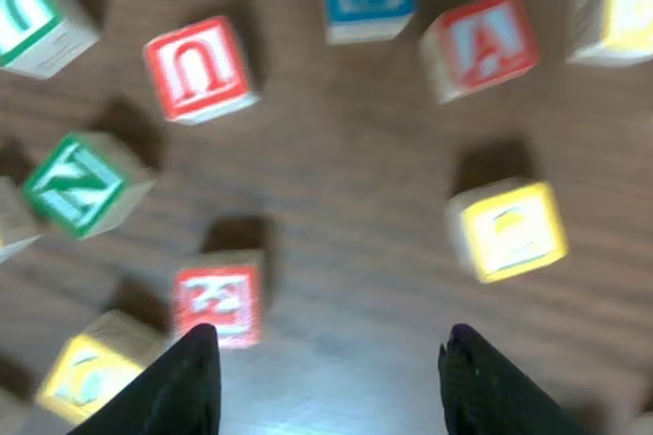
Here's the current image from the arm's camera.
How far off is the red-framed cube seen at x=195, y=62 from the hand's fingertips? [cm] The distance separating the red-framed cube seen at x=195, y=62 from the fingertips is 12 cm.
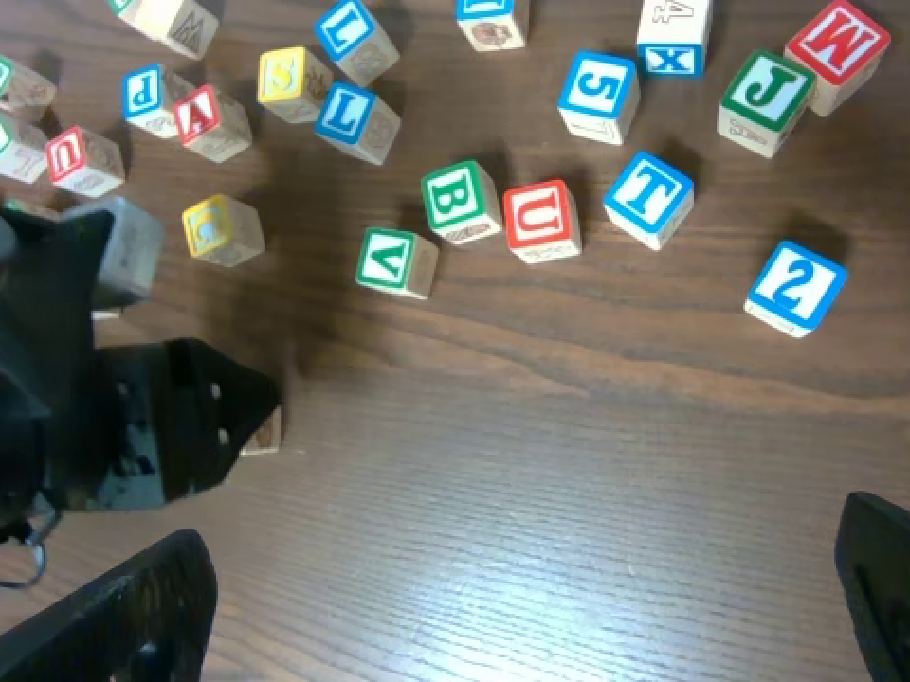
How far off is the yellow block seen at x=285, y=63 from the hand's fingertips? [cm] The distance separating the yellow block seen at x=285, y=63 from the fingertips is 34 cm.
